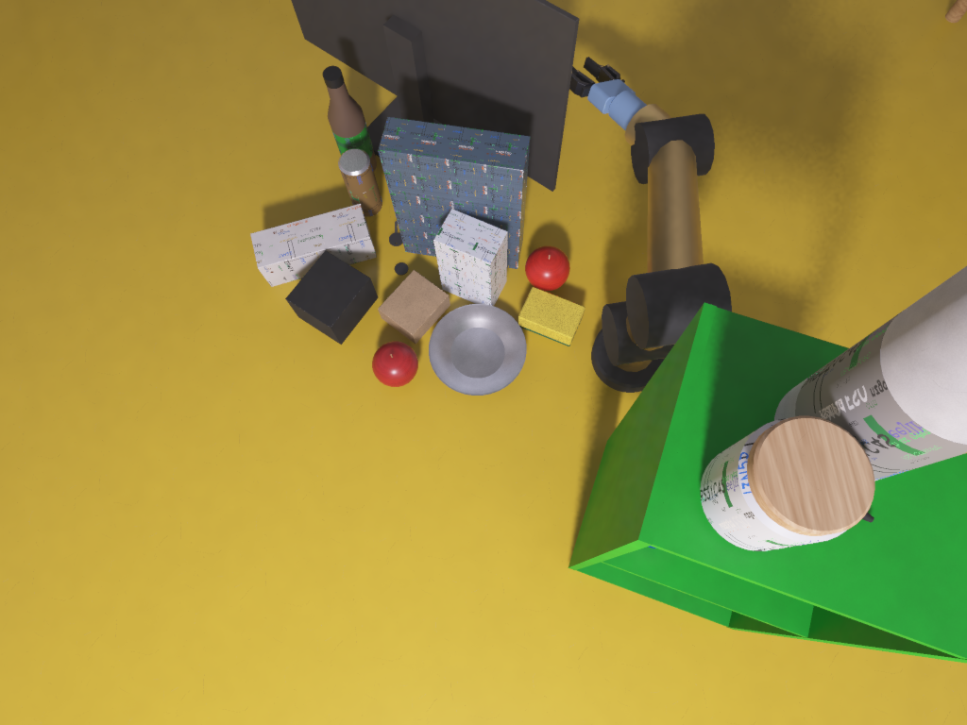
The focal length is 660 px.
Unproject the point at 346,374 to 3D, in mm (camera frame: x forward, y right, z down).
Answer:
(1108, -231, 20)

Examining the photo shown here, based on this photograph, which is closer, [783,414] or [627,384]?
[783,414]

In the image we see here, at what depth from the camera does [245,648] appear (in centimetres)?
97.0

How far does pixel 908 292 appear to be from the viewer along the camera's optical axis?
113.7 cm

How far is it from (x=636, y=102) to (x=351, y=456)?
727 millimetres

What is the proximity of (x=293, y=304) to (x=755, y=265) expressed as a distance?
2.612 ft

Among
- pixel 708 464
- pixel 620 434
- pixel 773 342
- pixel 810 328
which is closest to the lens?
pixel 708 464

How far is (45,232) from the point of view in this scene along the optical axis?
1.212m

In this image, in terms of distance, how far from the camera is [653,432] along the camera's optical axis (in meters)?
0.603

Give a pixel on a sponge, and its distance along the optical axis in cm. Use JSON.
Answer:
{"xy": [551, 316], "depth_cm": 109.2}

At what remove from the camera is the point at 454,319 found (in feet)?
3.675

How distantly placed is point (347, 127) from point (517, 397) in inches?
21.02

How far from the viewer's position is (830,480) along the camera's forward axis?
0.401 m

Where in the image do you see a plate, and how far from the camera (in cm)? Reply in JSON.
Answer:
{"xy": [477, 349], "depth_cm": 111.4}

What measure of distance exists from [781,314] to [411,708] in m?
0.859

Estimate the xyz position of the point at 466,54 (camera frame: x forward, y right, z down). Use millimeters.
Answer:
(969, -24, -453)

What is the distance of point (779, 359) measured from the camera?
0.543 m

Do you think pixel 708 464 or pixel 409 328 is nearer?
pixel 708 464

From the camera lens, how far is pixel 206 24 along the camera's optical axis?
4.500 ft
